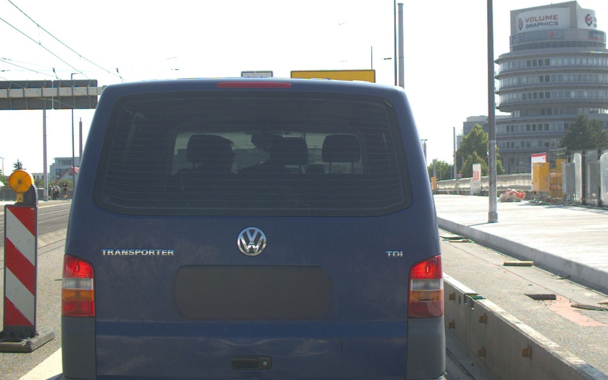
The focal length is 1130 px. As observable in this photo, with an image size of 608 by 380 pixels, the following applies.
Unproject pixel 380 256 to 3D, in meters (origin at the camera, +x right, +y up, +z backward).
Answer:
(0.34, -0.29, -5.02)

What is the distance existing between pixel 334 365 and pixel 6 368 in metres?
4.45

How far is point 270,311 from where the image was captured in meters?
5.03

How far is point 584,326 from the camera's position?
11.6 metres

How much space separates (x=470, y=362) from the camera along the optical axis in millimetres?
8995

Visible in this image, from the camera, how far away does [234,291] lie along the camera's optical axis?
5.04m

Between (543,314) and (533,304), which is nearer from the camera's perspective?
(543,314)

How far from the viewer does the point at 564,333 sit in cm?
1078

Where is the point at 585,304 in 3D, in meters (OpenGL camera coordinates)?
(3.43, -1.39, -13.73)

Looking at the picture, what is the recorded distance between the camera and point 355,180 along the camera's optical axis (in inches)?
201

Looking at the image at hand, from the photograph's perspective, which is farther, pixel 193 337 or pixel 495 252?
pixel 495 252

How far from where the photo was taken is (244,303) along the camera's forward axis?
5061mm

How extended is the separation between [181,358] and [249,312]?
365 mm

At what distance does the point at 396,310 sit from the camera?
504cm

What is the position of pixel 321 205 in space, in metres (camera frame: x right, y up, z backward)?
(0.08, -0.07, -5.08)

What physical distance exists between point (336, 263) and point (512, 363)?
2.84 meters

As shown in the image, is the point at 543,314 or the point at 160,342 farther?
the point at 543,314

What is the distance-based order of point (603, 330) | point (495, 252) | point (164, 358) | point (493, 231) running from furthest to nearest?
point (493, 231)
point (495, 252)
point (603, 330)
point (164, 358)

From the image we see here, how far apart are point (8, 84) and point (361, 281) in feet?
252

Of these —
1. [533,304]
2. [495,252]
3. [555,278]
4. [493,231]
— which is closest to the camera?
[533,304]

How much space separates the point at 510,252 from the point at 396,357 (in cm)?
1744

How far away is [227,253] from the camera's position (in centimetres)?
501

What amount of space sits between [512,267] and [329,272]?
14.3 meters
